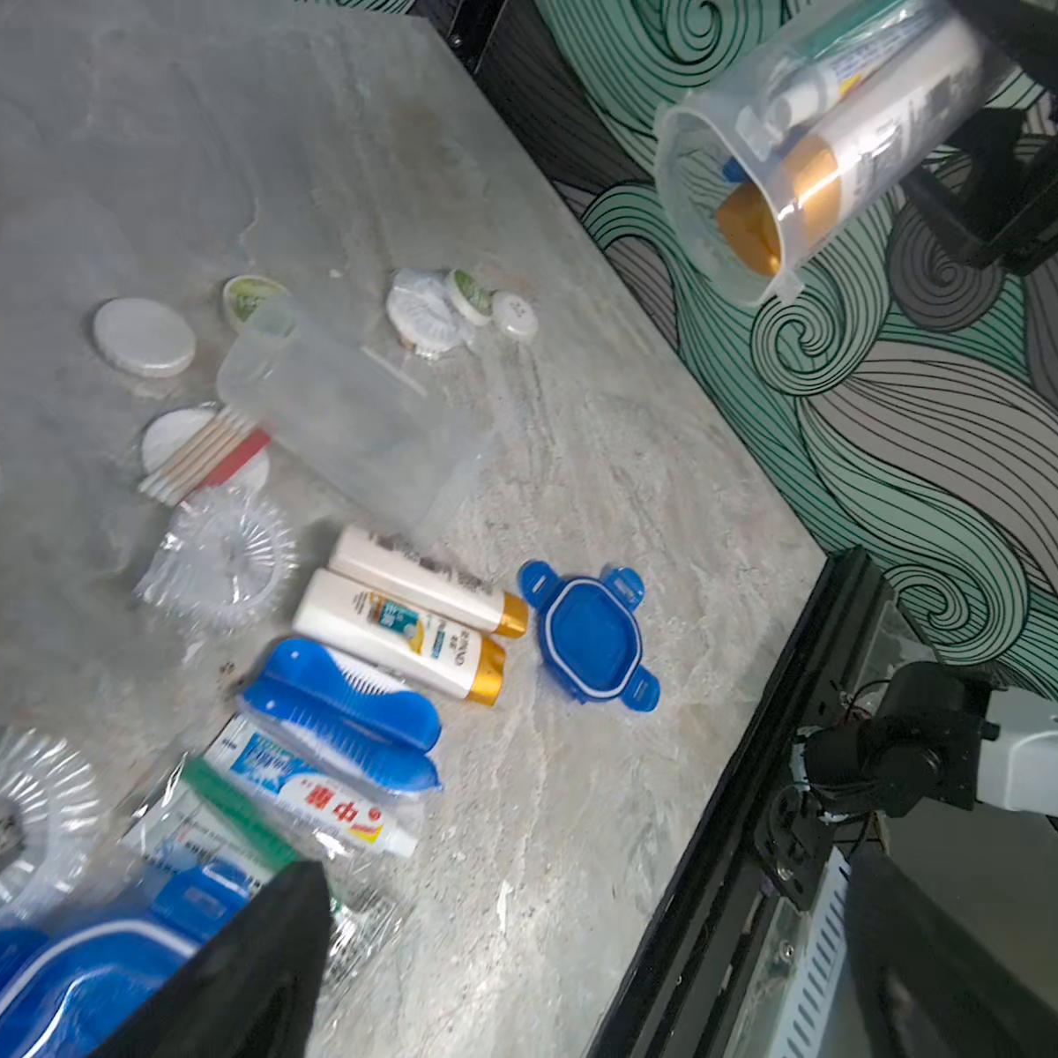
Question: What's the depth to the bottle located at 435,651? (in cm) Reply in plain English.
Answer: The camera is separated from the bottle located at 435,651 by 33.5 centimeters.

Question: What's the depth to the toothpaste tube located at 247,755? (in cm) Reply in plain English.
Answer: The camera is separated from the toothpaste tube located at 247,755 by 28.5 centimeters.

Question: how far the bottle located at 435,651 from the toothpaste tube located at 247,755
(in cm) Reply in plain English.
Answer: A straight line from the bottle located at 435,651 to the toothpaste tube located at 247,755 would be 10.0 centimeters long.

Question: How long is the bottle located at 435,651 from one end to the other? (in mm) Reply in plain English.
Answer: Physically, the bottle located at 435,651 is about 116 millimeters in length.

